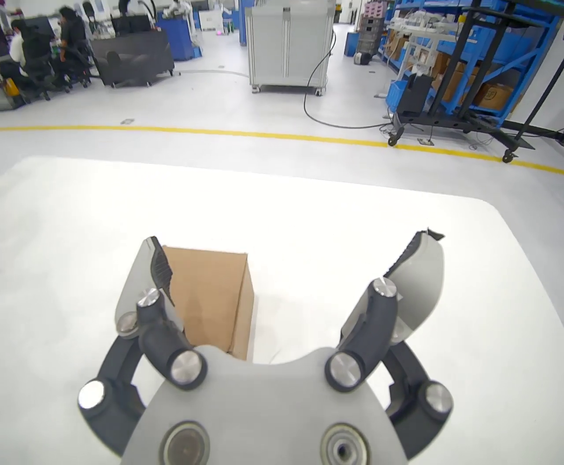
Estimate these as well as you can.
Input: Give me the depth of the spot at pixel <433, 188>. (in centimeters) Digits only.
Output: 133.3
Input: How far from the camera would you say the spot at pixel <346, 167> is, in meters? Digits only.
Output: 1.512
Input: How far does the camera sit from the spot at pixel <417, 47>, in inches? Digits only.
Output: 84.4
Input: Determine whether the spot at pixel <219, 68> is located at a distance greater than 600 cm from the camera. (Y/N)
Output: N
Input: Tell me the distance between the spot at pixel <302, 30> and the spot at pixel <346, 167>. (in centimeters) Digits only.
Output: 183.1
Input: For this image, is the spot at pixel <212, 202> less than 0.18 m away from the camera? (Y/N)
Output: N
